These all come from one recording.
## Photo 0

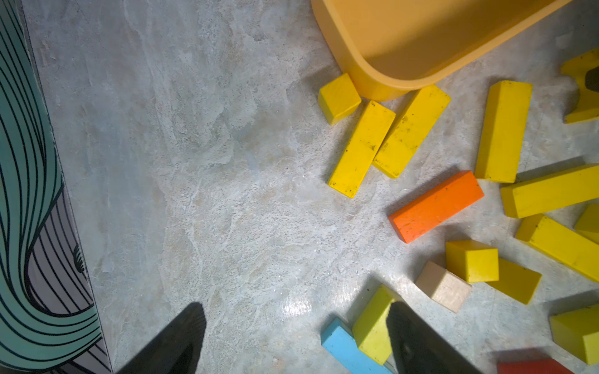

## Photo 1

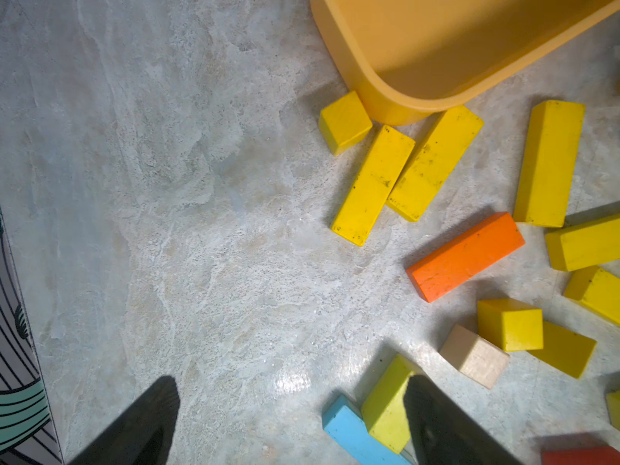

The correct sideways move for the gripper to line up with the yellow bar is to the right.
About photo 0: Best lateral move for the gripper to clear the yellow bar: left.
